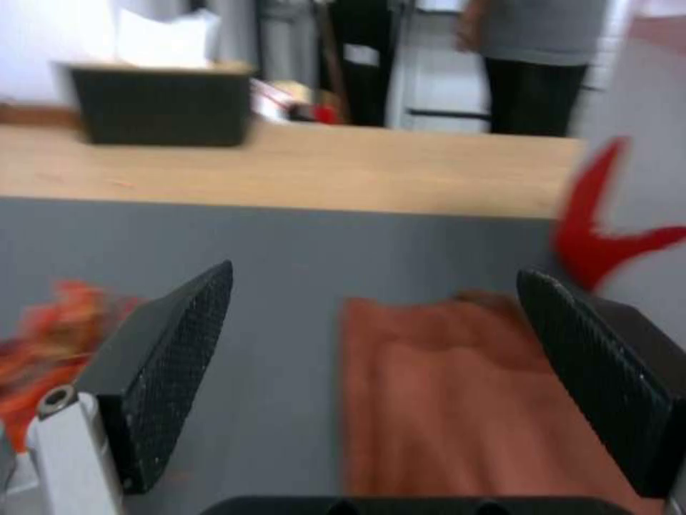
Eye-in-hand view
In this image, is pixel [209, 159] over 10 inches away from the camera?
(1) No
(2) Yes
(2) Yes
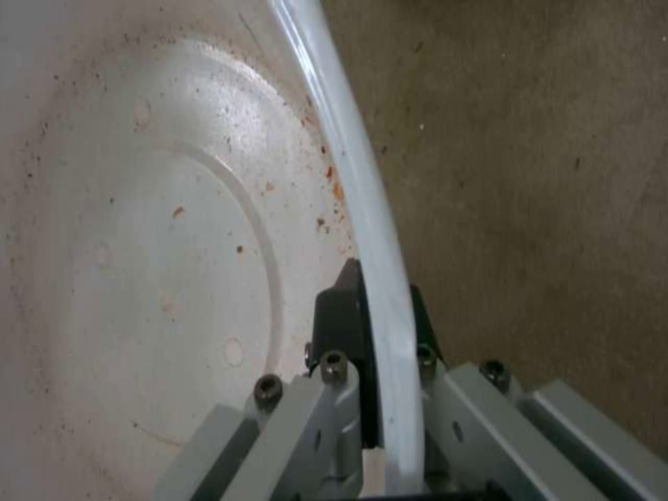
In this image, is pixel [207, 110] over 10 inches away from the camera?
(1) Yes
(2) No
(2) No
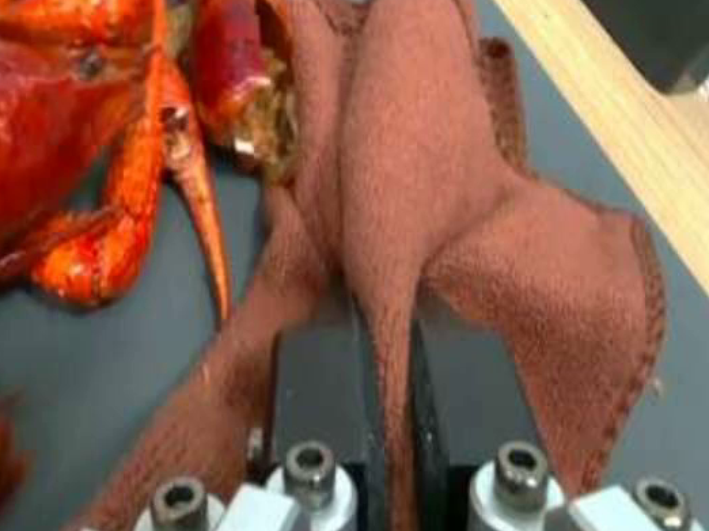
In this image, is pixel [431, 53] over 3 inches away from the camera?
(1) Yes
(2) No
(1) Yes
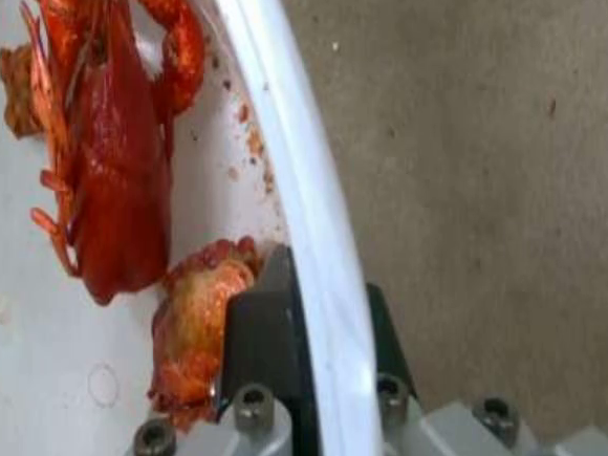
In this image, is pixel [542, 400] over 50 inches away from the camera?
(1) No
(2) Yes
(1) No
